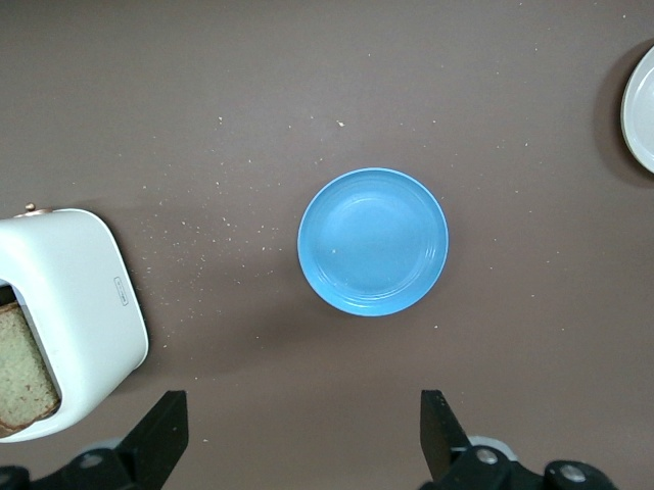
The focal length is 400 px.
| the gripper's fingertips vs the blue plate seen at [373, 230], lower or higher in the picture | lower |
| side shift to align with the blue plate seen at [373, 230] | 67 millimetres right |
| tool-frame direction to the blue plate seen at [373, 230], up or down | up |
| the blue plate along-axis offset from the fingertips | 374 millimetres |
